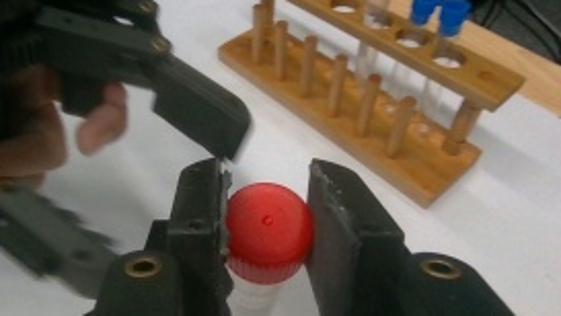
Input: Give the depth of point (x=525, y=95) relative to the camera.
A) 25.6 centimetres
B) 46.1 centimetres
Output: B) 46.1 centimetres
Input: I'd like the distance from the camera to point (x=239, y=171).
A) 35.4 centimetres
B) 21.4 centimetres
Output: A) 35.4 centimetres
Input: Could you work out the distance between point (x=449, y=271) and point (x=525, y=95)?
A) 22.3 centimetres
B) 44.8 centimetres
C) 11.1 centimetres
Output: B) 44.8 centimetres
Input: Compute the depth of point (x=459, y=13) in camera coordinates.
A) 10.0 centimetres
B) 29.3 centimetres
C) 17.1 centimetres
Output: B) 29.3 centimetres
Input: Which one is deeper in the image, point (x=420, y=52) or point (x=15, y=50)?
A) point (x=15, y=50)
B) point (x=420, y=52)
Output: B) point (x=420, y=52)
